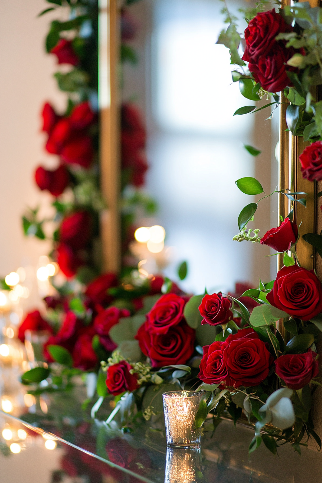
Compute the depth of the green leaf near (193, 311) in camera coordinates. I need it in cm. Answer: ~97.6cm
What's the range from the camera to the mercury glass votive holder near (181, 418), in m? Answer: ~0.900m
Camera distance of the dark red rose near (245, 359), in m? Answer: ~0.857m
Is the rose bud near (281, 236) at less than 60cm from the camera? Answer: no
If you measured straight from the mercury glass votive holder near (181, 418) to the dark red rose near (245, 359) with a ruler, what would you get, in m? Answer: ~0.114m
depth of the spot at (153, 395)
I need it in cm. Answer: ~96.6cm
